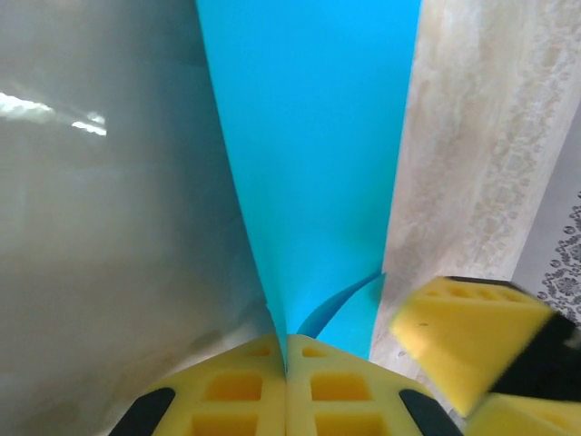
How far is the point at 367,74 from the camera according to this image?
11.0 centimetres

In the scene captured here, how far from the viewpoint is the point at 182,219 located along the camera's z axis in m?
0.077

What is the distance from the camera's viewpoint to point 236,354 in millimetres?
77

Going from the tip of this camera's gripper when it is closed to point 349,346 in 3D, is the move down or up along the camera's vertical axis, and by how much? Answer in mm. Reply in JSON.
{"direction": "down", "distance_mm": 24}

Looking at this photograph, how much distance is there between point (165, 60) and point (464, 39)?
5.60 inches

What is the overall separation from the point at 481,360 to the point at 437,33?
124mm

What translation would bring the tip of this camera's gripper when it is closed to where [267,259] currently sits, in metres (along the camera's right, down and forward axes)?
(-0.006, -0.023, 0.009)

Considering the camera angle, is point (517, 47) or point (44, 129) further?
point (517, 47)

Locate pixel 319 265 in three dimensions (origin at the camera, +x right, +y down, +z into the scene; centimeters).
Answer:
(1.2, 1.5, 12.4)

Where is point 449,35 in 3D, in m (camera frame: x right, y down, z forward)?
(0.066, -0.074, 0.141)

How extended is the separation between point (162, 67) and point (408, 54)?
94 mm

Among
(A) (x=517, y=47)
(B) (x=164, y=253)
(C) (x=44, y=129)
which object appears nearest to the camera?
(C) (x=44, y=129)

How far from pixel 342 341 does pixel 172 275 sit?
0.331 feet

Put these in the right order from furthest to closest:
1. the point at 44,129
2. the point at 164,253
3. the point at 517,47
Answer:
the point at 517,47, the point at 164,253, the point at 44,129

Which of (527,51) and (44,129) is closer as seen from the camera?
(44,129)

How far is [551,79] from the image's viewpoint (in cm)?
31.5

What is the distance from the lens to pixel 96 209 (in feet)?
0.207

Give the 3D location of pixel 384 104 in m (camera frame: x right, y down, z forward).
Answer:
(0.034, -0.040, 0.122)

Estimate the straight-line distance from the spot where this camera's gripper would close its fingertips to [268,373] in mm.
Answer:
25

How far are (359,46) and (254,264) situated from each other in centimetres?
6.9

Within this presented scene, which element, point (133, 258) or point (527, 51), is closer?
point (133, 258)

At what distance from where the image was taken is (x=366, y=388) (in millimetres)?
67

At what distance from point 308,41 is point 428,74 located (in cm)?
7.2

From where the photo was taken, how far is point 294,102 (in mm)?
91

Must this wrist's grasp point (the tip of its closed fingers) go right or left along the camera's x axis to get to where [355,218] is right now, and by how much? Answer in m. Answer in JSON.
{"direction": "right", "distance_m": 0.025}

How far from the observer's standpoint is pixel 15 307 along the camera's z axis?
58 millimetres

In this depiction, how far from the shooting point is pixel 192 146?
73 millimetres
